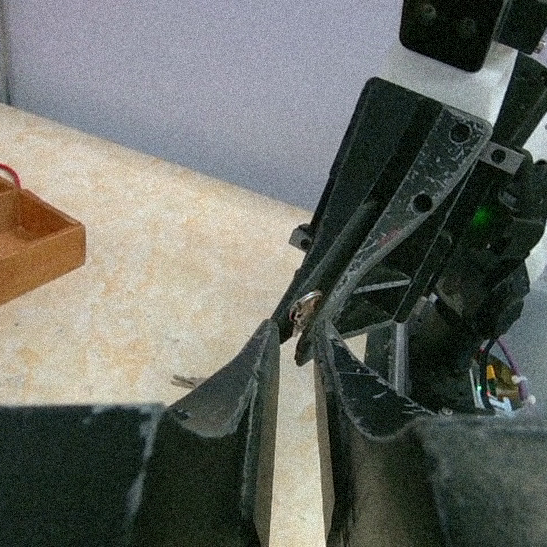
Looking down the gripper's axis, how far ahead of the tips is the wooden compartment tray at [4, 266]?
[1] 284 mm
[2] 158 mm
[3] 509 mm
2
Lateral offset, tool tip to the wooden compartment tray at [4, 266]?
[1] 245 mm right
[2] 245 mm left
2
